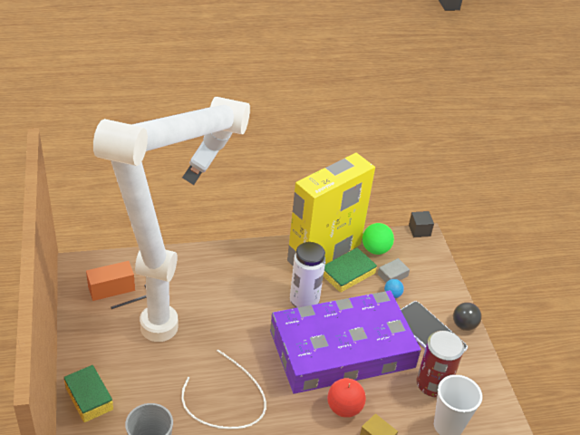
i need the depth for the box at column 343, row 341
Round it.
1.6 meters

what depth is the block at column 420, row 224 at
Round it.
1.9 meters

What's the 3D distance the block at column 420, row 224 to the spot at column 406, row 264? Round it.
0.1 meters

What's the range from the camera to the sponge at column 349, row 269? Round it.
1.8 meters

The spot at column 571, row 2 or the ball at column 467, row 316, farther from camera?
the spot at column 571, row 2

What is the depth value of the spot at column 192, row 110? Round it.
3.5 meters

